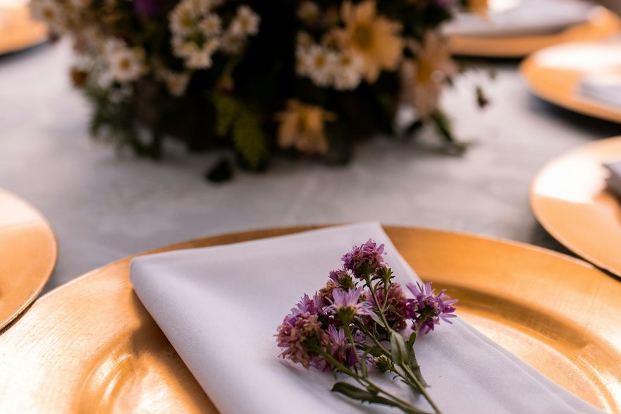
Please report the distance between the lens and the spot at (595, 172). Report lengths in metres.
approx. 1.3m
In terms of depth, which comes first from the camera: the folded white napkin located at (522, 13) or the spot at (66, 29)?
the spot at (66, 29)
Guess how far the gold charger plate located at (533, 41) is from the lens. Report lengths in metres.
approx. 1.8m
Now determine: the spot at (261, 184) or the spot at (553, 345), which is farther from the camera?
the spot at (261, 184)
Now find how far the folded white napkin located at (522, 13) is from the gold charger plate located at (533, 41). Report lengths in metres.
approx. 0.1m
